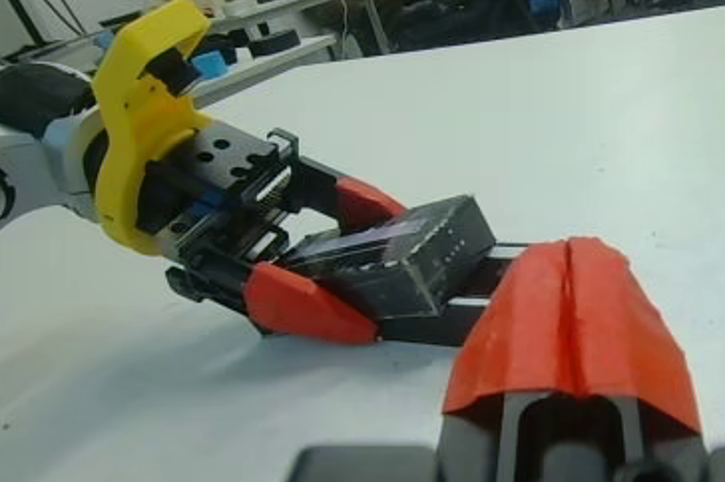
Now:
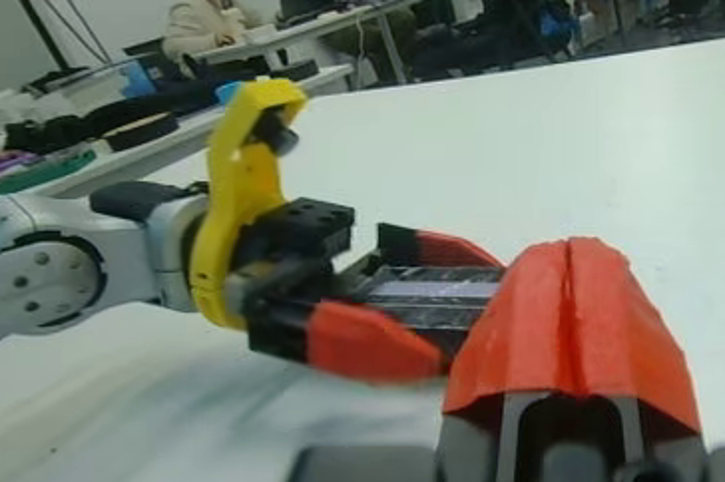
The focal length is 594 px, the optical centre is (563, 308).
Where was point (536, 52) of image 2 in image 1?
[525, 29]
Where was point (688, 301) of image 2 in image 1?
[677, 269]
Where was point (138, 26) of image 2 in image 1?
out of view
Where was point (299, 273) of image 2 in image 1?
moved
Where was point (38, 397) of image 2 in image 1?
out of view
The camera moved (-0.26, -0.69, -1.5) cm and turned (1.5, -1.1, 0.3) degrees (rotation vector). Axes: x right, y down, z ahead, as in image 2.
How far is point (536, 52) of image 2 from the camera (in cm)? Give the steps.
In image 1: (525, 29)
Lens distortion: small
Without the rotation = (525, 29) rotated by (-1.5, 1.1, -0.3) degrees = (535, 48)
Shift in y = 48 − 52 = -4 px, too small to triangulate
Depth ≈ 214.0 cm
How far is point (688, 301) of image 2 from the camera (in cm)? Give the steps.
In image 1: (677, 269)
Lens distortion: small
Without the rotation = (677, 269) rotated by (-1.5, 1.1, -0.3) degrees = (689, 284)
Shift in y = 284 − 301 = -17 px
Pixels from centre = 284 − 308 = -24 px
Depth = (focal length × move down − pixels from centre × move ahead) / shift = (594 × (-0.69) − (-24) × (-1.5)) / (-17) = (-409.86 − 36) / (-17) = -445.86 / (-17) = 26.2 cm
